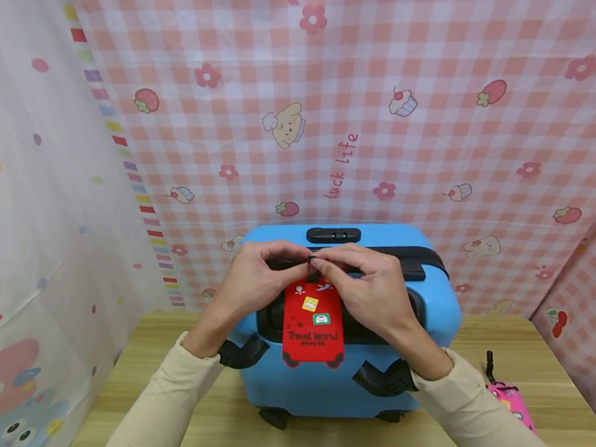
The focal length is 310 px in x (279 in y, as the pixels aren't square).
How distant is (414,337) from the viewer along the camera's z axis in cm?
30.0

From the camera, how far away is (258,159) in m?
0.523

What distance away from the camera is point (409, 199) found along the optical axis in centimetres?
57.5

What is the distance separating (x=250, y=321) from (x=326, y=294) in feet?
0.331

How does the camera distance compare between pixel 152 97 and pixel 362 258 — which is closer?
pixel 362 258

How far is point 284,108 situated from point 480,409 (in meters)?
0.461

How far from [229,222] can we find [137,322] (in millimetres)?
430

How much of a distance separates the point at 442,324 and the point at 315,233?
0.209 metres

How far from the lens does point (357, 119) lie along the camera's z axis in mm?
496

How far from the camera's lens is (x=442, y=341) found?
0.379m

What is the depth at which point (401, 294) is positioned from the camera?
0.311 metres

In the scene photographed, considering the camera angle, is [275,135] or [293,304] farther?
[275,135]

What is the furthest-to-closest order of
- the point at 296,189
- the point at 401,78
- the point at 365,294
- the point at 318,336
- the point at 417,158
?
1. the point at 296,189
2. the point at 417,158
3. the point at 401,78
4. the point at 318,336
5. the point at 365,294

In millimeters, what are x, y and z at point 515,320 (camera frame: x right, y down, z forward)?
(539, 268, 777)

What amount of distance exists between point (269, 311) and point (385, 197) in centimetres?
33.1

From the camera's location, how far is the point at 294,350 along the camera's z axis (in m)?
0.332

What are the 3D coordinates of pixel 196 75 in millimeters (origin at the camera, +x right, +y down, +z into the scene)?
(-143, -231, 434)

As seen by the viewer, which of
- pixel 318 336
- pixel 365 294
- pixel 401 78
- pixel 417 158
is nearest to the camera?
pixel 365 294

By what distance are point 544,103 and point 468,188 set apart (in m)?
0.171

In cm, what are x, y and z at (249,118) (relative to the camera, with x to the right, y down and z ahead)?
(-7.4, -17.9, 47.2)

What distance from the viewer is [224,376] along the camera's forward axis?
2.103ft

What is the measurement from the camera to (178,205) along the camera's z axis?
1.951ft
